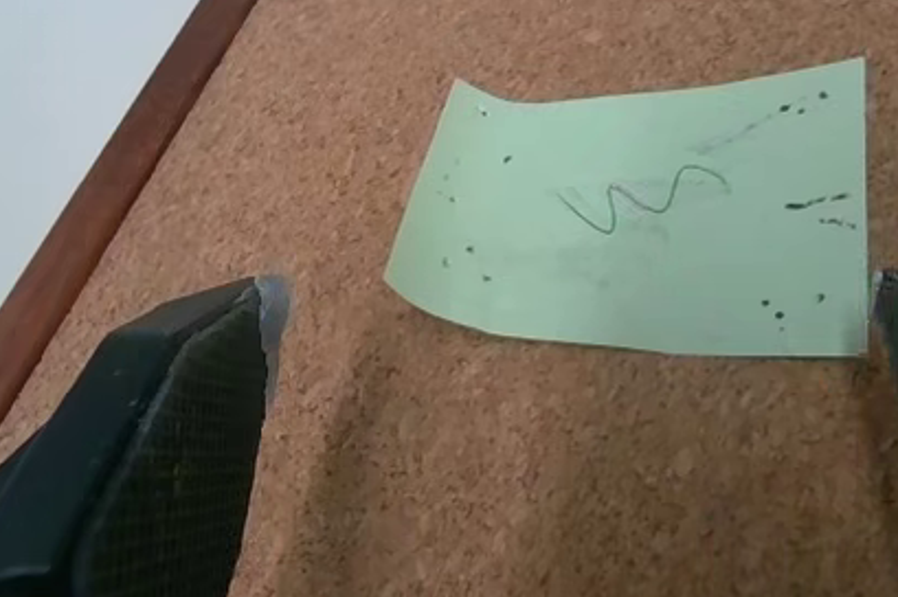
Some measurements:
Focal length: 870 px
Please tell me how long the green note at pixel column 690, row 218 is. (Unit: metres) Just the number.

0.078

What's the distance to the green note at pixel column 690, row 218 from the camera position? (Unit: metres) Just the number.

0.140

